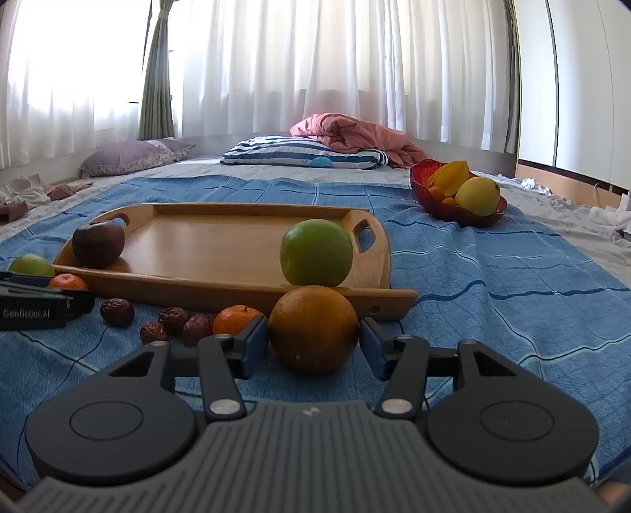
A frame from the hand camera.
* **the point at (x=299, y=153) depth from viewpoint:** 118.8 cm.
* **depth of the point at (x=419, y=26):** 134.8 cm.
* **lens-to-point at (x=436, y=121) distance:** 157.4 cm.
* **line length the point at (x=313, y=227) to the point at (x=249, y=31):** 185.3 cm.
